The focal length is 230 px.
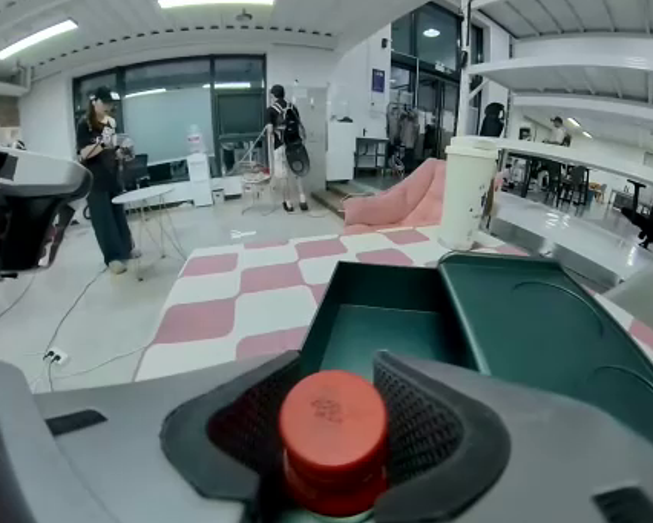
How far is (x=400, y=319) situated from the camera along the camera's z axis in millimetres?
240

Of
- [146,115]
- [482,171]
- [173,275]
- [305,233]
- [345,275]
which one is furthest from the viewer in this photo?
[146,115]

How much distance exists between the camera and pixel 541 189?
3.189 meters

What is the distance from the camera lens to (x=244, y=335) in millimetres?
223

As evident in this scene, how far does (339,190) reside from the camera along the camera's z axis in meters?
3.704

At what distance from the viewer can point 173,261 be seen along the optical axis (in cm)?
194.4

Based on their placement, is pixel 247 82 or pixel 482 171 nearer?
pixel 482 171

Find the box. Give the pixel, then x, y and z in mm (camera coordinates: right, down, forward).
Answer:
(380,315), at (59, 59, 247)

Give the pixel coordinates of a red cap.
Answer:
(331,439)

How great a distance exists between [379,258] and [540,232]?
1089 mm

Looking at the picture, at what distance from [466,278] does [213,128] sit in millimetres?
4641

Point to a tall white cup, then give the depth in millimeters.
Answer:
(469, 192), 328 millimeters

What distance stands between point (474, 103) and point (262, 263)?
7.759 meters

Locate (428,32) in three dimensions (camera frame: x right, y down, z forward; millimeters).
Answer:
(2452, -5433, 3725)

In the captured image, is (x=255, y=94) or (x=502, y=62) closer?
(x=502, y=62)

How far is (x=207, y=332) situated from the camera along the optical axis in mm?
224

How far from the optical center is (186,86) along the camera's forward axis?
3.029m

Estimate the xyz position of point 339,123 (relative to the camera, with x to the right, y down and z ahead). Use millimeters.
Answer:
(216, -2355, 3535)

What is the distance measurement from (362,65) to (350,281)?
5.016m

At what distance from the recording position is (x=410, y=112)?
13.480 ft
